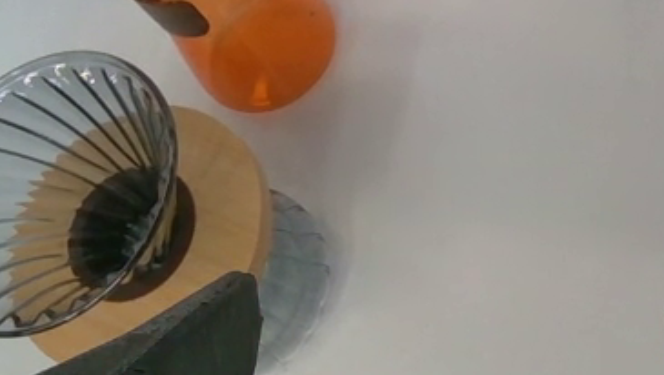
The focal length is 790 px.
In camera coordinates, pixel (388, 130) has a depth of 17.5in.
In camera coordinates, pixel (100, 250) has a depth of 14.2in.
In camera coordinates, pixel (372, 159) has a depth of 17.4in.
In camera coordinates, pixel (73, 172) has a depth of 14.2in.
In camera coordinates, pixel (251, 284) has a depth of 5.9in.
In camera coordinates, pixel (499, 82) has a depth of 16.9in.
